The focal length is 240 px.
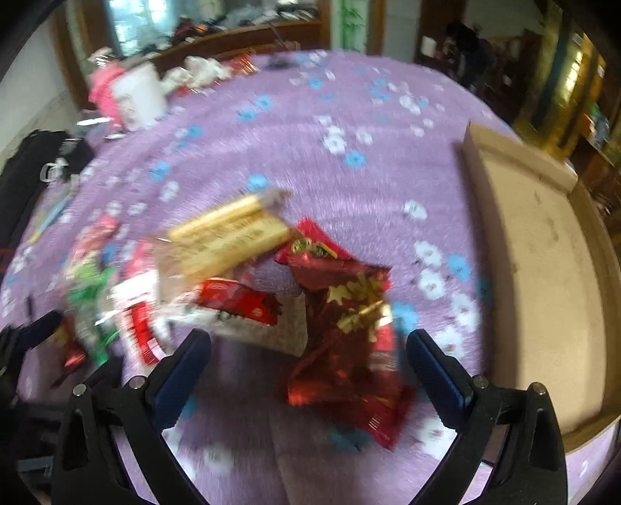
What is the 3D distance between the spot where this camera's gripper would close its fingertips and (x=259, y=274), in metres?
0.045

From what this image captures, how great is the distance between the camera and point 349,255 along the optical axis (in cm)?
13.1

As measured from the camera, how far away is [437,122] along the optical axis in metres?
0.250

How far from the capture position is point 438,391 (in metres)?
0.072

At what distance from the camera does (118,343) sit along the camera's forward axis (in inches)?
4.70

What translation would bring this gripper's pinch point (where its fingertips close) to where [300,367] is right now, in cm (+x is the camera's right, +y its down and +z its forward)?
(-0.5, 1.6, -2.0)

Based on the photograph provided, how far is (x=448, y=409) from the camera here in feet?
0.204

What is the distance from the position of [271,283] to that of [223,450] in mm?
104

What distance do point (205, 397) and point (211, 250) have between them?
0.083 m

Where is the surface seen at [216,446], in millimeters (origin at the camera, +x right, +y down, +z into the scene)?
(-50, 101, 93)

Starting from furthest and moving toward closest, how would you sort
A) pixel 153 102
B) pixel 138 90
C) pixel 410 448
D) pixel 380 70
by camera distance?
pixel 380 70, pixel 153 102, pixel 138 90, pixel 410 448

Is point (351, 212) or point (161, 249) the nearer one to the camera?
point (161, 249)

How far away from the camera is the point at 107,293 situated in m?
0.121

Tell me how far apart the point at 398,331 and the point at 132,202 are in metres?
0.254

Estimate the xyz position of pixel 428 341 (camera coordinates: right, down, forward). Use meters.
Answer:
(0.053, 0.036, 0.092)

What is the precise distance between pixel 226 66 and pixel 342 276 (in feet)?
1.774

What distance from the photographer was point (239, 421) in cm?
10.2

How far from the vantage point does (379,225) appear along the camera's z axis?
16.2 centimetres

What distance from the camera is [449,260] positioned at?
146 millimetres

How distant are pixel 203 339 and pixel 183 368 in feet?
0.072

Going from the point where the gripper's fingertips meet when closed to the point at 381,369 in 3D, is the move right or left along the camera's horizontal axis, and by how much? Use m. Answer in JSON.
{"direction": "right", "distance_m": 0.033}

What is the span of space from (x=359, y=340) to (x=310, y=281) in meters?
0.040

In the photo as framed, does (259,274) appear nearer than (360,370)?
No

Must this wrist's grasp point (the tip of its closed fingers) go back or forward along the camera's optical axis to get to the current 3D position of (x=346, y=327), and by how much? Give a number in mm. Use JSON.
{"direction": "back", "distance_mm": 19}

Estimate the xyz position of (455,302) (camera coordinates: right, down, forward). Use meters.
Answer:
(0.094, 0.026, 0.131)

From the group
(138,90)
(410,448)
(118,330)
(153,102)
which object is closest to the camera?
(410,448)

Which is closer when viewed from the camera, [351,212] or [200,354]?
[200,354]
